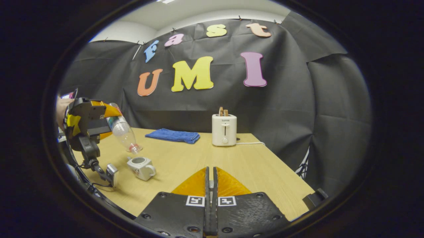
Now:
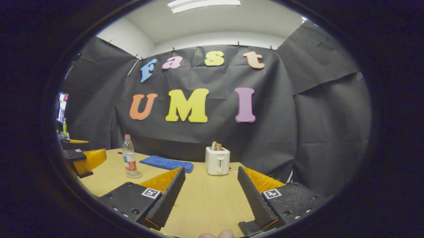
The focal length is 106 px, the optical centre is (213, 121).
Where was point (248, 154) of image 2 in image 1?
[260, 124]
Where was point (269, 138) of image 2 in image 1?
[283, 107]
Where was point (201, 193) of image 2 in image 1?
[197, 164]
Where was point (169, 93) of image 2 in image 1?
[173, 65]
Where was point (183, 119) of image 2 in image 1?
[188, 87]
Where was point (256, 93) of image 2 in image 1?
[265, 58]
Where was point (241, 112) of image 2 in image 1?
[250, 76]
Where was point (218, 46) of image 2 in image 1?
[218, 21]
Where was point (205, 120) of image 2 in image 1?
[211, 86]
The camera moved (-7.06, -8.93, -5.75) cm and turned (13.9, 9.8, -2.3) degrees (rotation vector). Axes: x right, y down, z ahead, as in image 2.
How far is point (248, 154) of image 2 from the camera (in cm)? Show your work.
Same point in image 1: (260, 124)
Lens distortion: too large to triangulate
Depth ≈ 77.1 cm
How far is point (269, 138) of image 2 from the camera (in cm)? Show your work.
Same point in image 1: (283, 107)
Lens distortion: too large to triangulate
Depth ≈ 72.1 cm
